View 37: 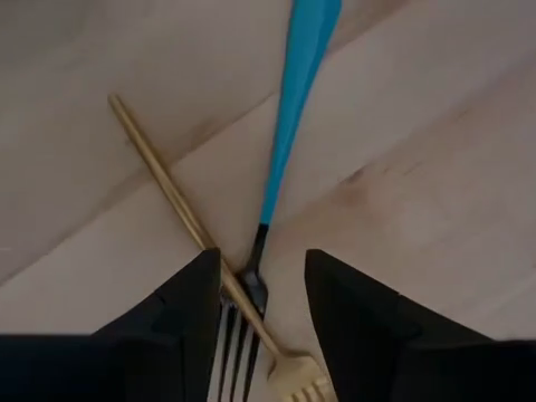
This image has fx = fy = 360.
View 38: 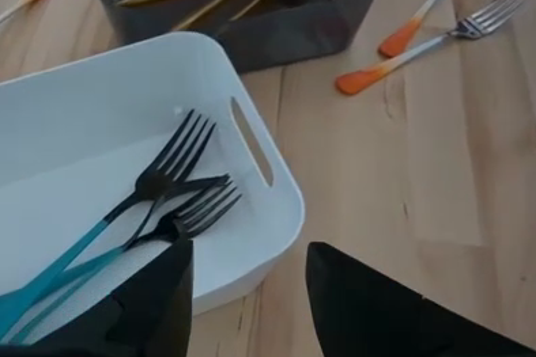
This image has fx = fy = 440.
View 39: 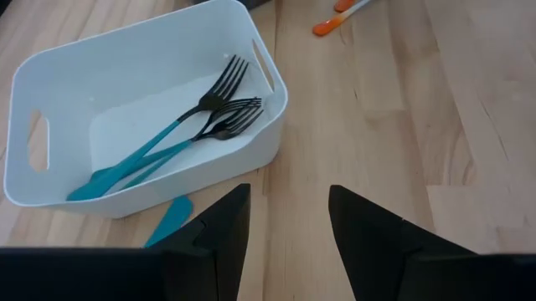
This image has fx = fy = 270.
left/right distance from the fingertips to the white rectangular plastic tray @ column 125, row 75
Left by 0.152 metres

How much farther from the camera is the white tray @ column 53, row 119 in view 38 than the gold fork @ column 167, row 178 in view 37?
0.108 metres

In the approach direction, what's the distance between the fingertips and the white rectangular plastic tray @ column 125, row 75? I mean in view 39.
0.178 metres

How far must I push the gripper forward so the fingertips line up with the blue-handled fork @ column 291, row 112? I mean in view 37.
0.055 metres

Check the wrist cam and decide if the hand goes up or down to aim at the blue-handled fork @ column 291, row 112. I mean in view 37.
Up

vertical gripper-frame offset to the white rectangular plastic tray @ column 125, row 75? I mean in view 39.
Up by 0.037 metres

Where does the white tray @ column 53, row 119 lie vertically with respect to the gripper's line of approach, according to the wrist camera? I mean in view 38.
Up by 0.006 metres

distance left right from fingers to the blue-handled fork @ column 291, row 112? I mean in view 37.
Right by 0.013 metres

